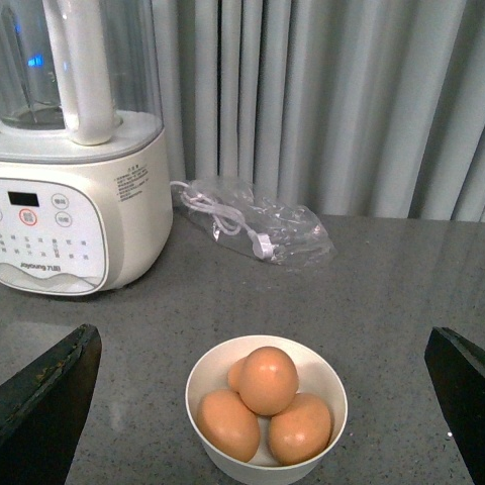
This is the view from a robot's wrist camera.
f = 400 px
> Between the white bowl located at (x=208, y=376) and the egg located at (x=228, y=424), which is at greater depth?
white bowl
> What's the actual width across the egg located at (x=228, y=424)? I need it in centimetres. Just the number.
3.4
